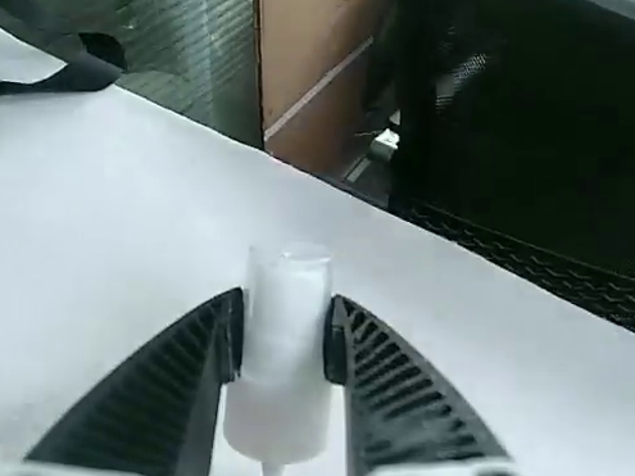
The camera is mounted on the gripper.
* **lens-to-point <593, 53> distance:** 0.369 meters
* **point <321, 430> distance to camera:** 0.145 meters
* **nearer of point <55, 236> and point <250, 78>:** Point <55, 236>
